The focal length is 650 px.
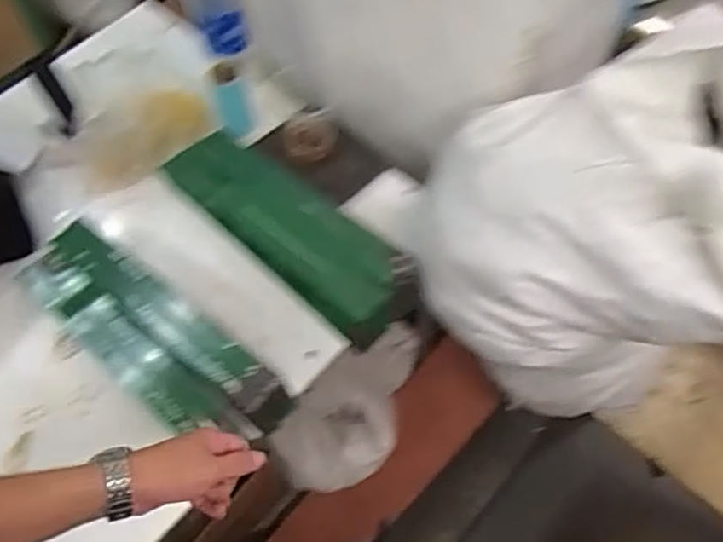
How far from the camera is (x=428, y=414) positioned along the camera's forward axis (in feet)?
5.392

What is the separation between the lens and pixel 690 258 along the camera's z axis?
29.36 inches

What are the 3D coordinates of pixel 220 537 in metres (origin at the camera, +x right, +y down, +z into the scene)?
(-0.311, 0.588, 1.455)

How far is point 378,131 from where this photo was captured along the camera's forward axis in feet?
4.954

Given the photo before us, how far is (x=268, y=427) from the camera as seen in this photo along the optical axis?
3.141 feet

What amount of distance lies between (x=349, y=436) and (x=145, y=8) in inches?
38.74

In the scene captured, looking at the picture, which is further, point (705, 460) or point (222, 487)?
point (705, 460)

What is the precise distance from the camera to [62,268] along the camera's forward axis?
1.032 m

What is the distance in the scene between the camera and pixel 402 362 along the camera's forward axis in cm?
162.4

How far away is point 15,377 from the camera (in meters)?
1.001

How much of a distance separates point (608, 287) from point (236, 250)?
596 mm

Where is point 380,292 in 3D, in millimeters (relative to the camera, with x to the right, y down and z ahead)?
(28, 31, 935)

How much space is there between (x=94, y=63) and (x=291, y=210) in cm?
42.0

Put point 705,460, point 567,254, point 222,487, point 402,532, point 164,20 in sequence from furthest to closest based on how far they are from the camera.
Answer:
point 705,460 > point 402,532 > point 164,20 > point 567,254 > point 222,487

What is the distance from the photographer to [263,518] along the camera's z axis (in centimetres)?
152.4

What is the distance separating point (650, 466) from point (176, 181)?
1.241 m

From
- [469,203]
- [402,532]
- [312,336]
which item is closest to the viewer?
[469,203]

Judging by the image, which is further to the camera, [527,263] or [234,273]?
[234,273]

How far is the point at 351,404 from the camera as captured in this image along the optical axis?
4.834 ft

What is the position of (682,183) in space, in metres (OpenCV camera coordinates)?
(0.370, -0.101, 0.743)

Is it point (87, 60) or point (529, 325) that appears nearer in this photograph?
point (529, 325)

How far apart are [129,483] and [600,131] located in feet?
2.099

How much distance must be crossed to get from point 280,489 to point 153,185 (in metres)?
0.733
